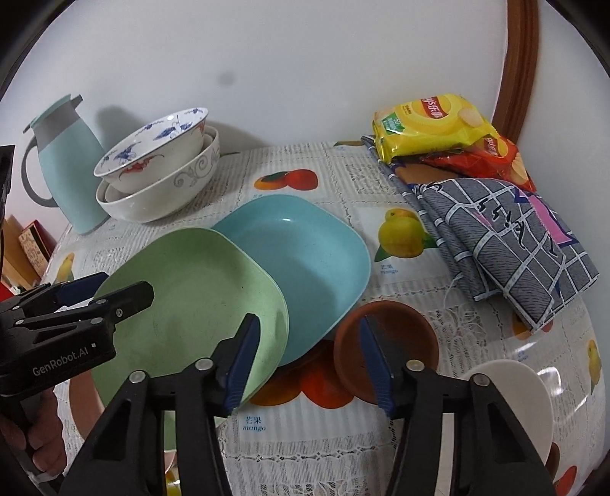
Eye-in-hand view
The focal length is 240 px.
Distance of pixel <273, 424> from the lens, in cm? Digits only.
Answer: 13.4
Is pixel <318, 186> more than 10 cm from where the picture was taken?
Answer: Yes
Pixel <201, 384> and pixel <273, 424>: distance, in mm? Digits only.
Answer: 102
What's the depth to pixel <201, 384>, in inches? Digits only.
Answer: 2.5
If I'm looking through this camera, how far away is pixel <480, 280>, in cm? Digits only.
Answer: 16.9
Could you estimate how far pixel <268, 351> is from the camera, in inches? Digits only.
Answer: 4.9
